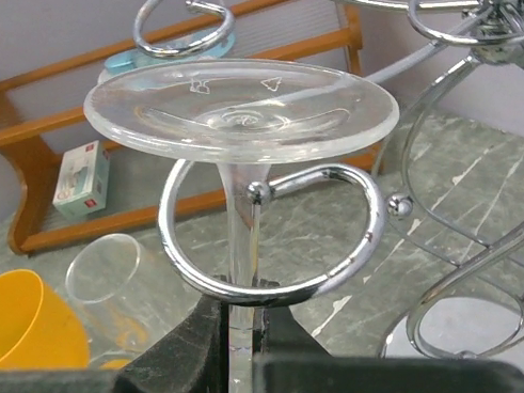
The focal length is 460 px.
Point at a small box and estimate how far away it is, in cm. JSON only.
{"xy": [80, 192], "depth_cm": 59.8}
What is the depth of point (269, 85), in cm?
12.5
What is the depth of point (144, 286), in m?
0.316
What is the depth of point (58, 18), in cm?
63.6
